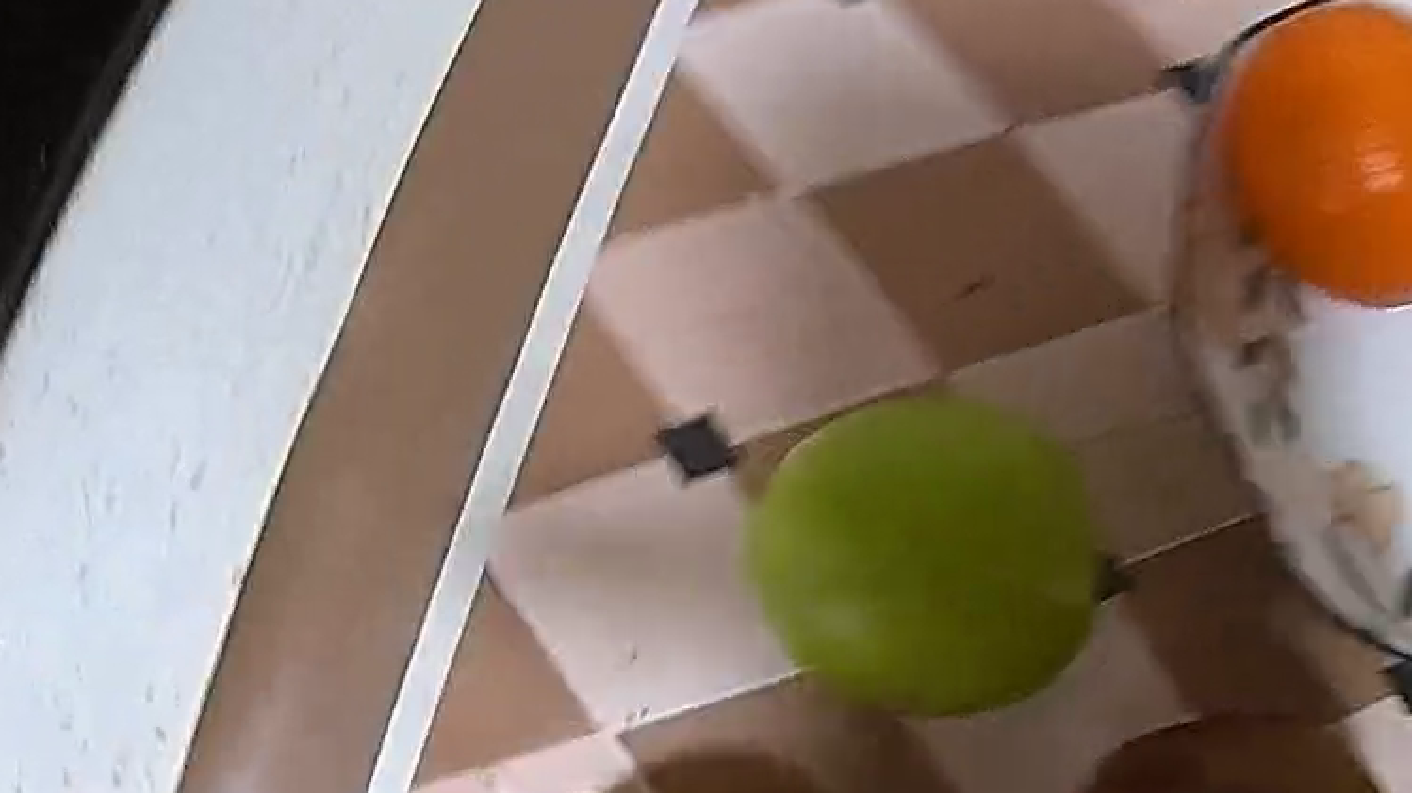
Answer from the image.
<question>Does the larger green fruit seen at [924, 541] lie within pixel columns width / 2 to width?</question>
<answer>yes</answer>
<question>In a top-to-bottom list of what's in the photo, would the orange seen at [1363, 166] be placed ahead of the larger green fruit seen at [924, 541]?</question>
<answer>yes</answer>
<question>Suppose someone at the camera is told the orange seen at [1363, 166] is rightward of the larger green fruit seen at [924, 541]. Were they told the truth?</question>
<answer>yes</answer>
